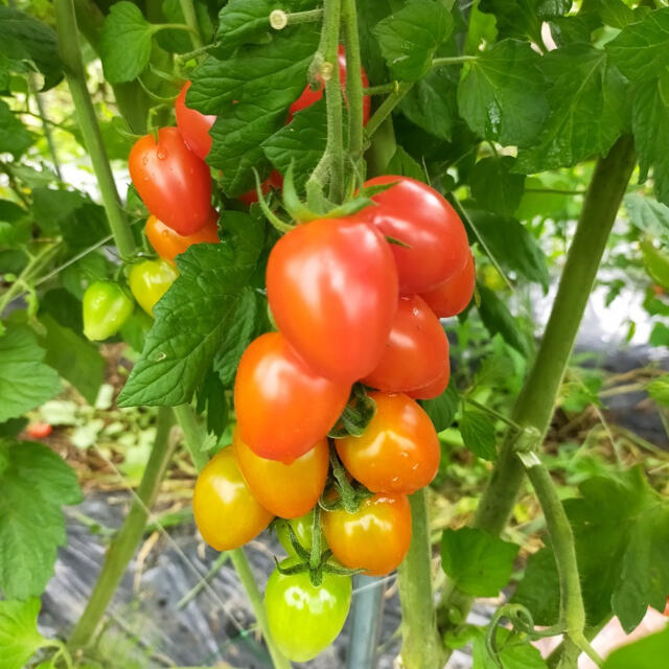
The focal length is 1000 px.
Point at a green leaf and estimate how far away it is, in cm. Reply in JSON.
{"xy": [204, 318], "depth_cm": 26.9}
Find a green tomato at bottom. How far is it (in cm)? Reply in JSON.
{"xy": [305, 610], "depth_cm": 30.1}
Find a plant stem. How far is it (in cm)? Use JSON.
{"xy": [553, 350], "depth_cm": 38.4}
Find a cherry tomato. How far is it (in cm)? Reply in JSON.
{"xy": [333, 294], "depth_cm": 21.9}
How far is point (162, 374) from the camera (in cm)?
26.5
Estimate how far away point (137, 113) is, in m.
0.41
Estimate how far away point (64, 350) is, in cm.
50.0
